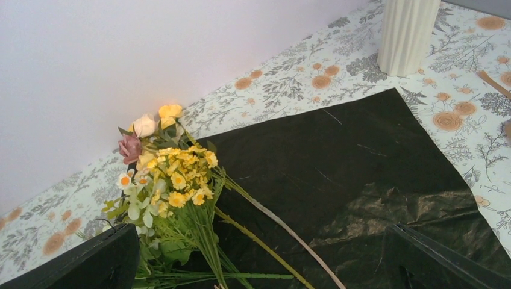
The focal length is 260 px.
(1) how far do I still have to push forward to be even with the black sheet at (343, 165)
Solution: Approx. 11.7 inches.
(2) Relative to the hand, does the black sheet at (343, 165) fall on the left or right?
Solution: Looks like right.
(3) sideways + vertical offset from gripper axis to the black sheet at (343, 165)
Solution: It's 5.3 inches right and 5.4 inches down in the gripper's frame.
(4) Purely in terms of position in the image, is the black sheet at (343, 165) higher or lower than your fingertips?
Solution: The black sheet at (343, 165) is higher in the image.
